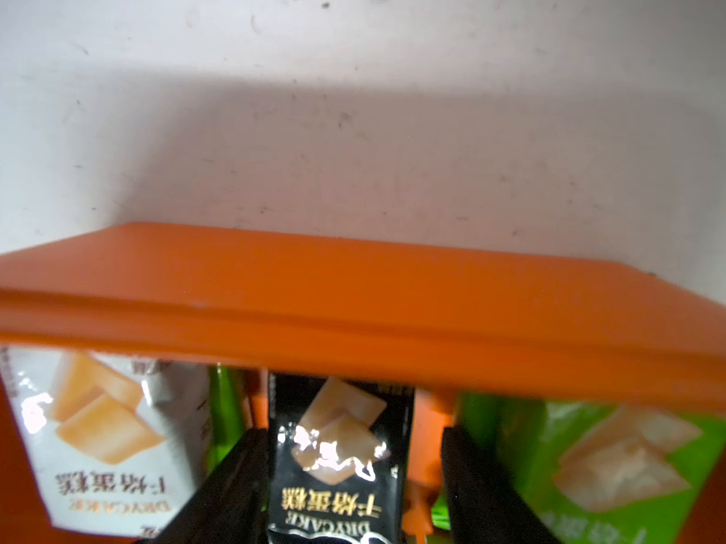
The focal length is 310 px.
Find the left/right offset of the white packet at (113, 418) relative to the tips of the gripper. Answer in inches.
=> left by 2.3
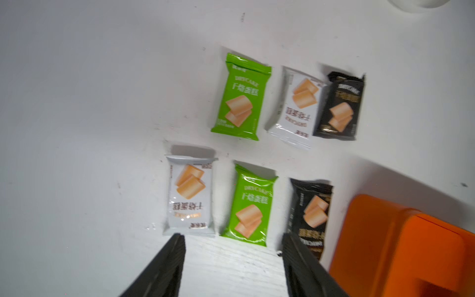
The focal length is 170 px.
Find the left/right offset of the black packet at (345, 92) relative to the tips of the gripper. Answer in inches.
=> right by 5.1
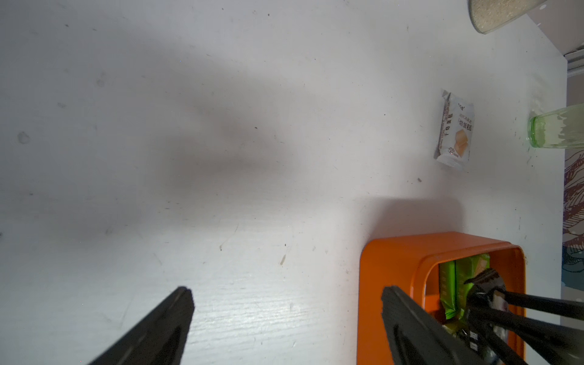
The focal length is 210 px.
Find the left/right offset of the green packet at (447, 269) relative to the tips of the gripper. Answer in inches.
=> right by 7.2
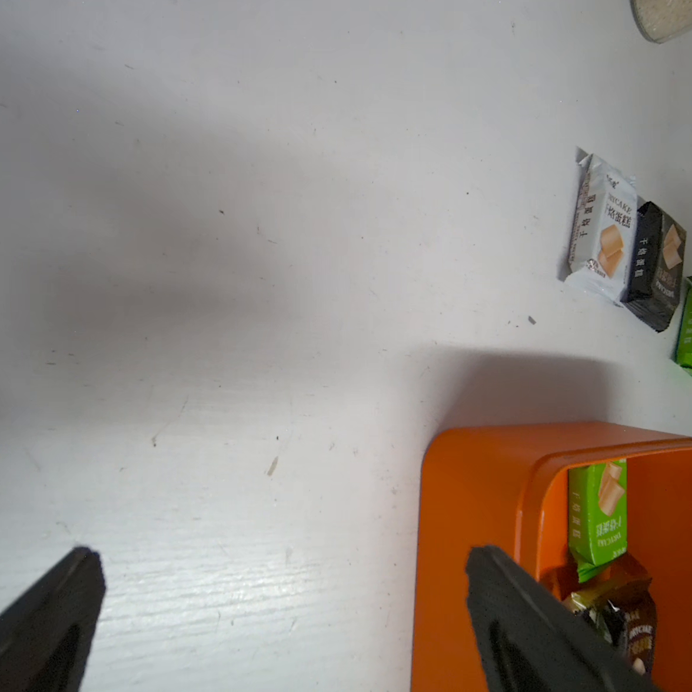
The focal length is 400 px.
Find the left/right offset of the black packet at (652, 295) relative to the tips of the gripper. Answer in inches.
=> right by 10.3
